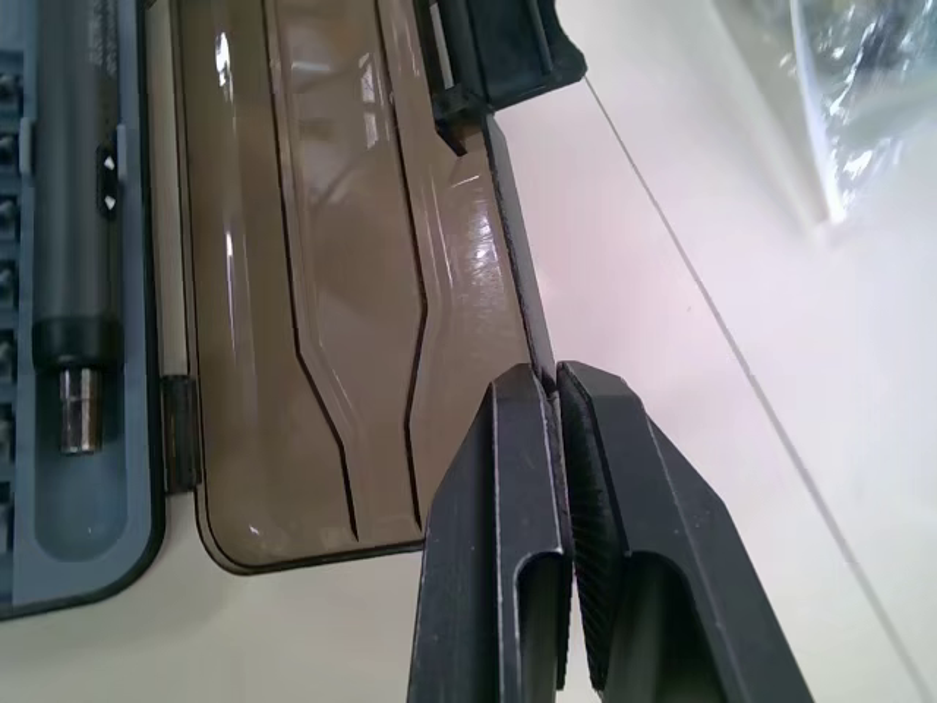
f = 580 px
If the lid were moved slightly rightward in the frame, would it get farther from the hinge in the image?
yes
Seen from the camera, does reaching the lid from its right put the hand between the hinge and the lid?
no
